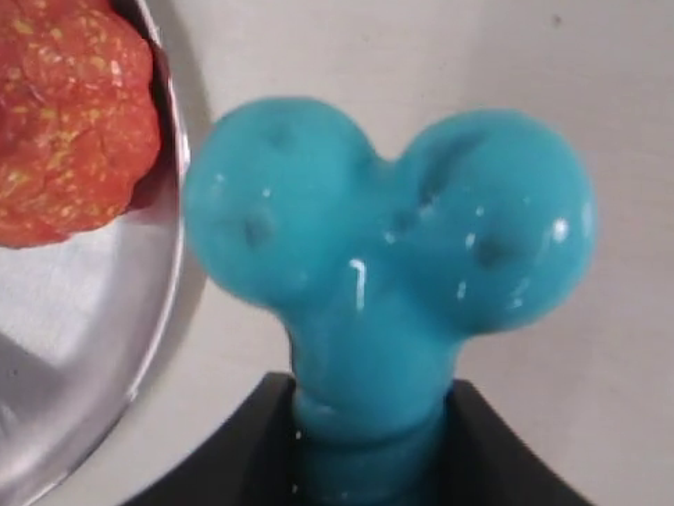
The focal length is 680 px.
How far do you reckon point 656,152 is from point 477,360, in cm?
~8.8 cm
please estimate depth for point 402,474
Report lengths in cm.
~10.4 cm
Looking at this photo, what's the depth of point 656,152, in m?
~0.216 m
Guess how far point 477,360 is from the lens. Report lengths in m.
~0.232 m
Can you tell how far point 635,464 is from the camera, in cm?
~23.5 cm
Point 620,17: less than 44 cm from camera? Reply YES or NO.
YES
